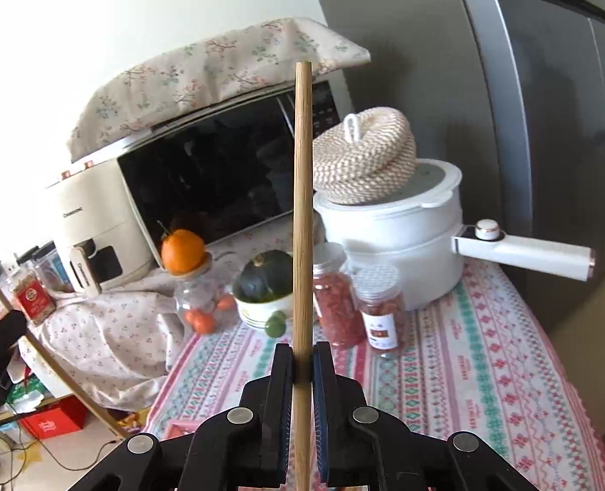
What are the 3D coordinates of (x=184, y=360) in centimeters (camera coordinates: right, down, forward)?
(-21.1, 20.2, 51.8)

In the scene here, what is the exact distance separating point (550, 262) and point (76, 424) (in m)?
1.295

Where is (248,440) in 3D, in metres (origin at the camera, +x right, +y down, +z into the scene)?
(-0.013, 0.048, 0.068)

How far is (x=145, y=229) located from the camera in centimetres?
59.0

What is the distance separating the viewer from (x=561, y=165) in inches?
17.55

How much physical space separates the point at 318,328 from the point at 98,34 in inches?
40.10

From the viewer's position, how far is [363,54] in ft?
1.735

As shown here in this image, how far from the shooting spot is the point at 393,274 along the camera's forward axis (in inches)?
14.65

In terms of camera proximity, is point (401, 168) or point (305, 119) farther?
point (401, 168)

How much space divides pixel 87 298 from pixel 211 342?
0.362 m

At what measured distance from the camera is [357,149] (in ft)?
1.300

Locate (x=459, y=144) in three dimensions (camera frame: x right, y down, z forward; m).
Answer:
(0.311, -0.205, 0.563)

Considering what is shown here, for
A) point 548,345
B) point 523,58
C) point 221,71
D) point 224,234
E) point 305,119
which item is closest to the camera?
point 305,119

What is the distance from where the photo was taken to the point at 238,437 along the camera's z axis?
6.5cm

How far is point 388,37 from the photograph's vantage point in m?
0.602

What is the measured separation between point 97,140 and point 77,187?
0.572 ft

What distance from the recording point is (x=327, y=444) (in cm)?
6.4

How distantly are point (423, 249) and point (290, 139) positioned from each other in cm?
35.5

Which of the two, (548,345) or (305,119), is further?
(548,345)

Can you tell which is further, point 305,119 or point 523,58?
point 523,58

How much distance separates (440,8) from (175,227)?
0.664 m

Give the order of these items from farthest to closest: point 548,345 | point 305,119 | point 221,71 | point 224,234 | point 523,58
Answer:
point 224,234, point 221,71, point 523,58, point 548,345, point 305,119

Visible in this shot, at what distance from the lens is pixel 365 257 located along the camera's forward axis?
43.7 centimetres
